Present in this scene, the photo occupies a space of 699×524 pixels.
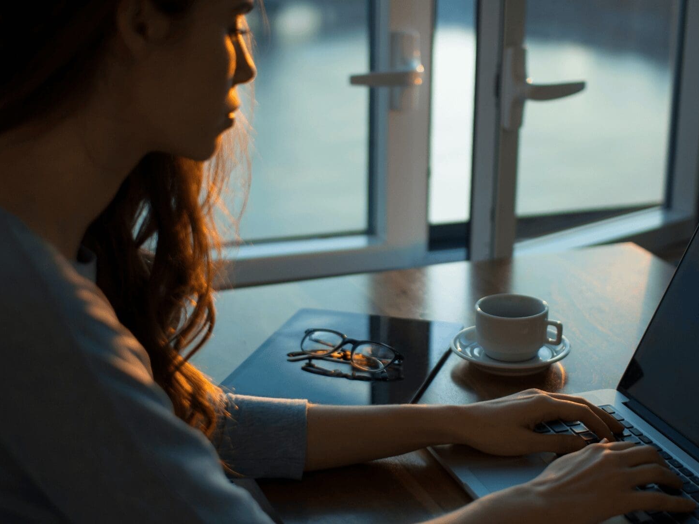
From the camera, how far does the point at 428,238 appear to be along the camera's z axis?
98.6 inches

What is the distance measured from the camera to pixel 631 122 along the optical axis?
8.48ft

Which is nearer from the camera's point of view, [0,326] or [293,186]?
[0,326]

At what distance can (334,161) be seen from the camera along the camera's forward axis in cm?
235

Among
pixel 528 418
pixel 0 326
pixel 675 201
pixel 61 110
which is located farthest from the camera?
pixel 675 201

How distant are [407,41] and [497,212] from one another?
0.48 m

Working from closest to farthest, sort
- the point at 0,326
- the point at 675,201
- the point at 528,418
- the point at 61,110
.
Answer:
the point at 0,326, the point at 61,110, the point at 528,418, the point at 675,201

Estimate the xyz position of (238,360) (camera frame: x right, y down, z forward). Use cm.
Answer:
(-14, 13, 115)

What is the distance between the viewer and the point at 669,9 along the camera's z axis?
2535 millimetres

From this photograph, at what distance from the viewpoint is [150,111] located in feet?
2.33

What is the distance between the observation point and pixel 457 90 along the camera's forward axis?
7.85 ft

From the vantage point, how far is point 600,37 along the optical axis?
7.82ft

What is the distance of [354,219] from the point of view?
241 cm

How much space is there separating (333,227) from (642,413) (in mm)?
1556

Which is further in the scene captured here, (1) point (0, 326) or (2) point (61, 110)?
(2) point (61, 110)

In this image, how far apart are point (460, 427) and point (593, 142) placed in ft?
5.98

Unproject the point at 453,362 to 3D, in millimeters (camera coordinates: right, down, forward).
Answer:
(132, 127, 1102)

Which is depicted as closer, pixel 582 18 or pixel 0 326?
pixel 0 326

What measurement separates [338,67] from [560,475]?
165 cm

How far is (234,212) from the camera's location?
2.20 m

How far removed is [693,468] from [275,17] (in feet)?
5.34

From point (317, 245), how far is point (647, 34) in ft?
3.76

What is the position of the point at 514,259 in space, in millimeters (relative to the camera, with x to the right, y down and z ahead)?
(281, -5, 1475)
